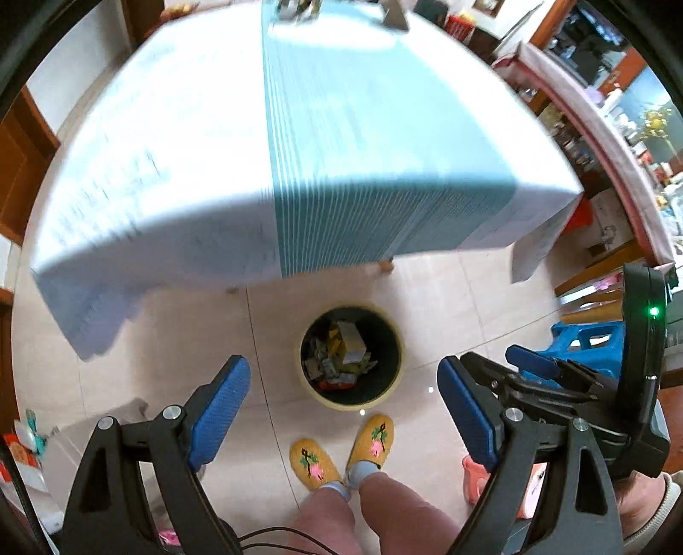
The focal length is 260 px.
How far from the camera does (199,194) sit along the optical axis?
0.146 meters

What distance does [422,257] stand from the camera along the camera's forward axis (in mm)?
916

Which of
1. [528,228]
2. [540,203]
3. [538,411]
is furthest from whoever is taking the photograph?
[528,228]

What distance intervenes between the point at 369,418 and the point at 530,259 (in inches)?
24.44

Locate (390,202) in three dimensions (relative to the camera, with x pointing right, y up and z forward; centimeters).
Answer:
(3.8, 6.6, 19.0)

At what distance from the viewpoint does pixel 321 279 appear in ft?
2.742

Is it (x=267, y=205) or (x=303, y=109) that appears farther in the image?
(x=303, y=109)

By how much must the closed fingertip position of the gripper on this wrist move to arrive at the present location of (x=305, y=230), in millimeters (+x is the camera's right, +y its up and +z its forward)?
(-27, 80, 67)

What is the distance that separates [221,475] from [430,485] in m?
0.699

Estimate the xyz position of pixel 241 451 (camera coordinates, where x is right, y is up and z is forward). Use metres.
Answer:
(-0.299, -0.491, 0.648)

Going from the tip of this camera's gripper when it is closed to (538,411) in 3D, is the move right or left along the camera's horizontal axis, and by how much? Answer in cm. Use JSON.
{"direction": "right", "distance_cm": 10.5}

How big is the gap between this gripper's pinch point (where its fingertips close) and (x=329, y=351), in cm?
53.4

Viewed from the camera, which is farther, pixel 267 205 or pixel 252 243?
pixel 252 243

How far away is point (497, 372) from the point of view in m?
0.145

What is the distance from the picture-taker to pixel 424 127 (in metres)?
0.198

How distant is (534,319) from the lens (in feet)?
3.066

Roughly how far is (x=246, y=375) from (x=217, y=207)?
10.5 cm

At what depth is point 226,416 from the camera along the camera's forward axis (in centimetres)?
8.4

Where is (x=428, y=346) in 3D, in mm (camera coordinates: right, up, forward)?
(291, -190, 825)

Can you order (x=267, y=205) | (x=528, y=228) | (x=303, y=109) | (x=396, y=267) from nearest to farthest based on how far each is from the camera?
(x=267, y=205), (x=303, y=109), (x=528, y=228), (x=396, y=267)

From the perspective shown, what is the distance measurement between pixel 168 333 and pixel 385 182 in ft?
2.683

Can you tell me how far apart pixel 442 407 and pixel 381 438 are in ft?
0.809

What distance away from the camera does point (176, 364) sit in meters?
0.685

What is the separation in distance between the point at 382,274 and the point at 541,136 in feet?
2.168

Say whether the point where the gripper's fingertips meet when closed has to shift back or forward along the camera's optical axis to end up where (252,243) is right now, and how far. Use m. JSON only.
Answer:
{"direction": "forward", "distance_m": 0.063}

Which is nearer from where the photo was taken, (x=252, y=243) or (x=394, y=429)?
(x=252, y=243)

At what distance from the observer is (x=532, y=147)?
23.6 centimetres
